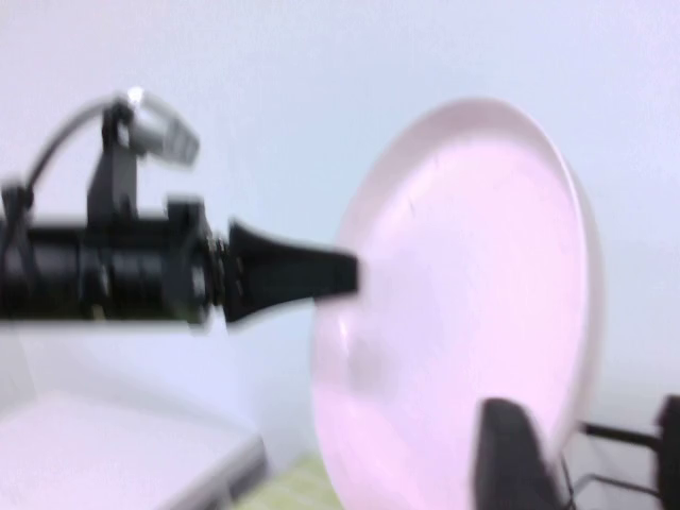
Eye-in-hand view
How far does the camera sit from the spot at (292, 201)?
Roughly 69.7 cm from the viewpoint.

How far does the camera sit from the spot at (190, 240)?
Roughly 30.6 cm from the viewpoint.

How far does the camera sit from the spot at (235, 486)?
Roughly 80.4 cm from the viewpoint.

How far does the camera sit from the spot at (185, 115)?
Roughly 73.7 cm from the viewpoint.

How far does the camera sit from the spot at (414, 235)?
Roughly 34.4 cm from the viewpoint.

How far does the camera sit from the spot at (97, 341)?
Roughly 101.4 cm from the viewpoint.

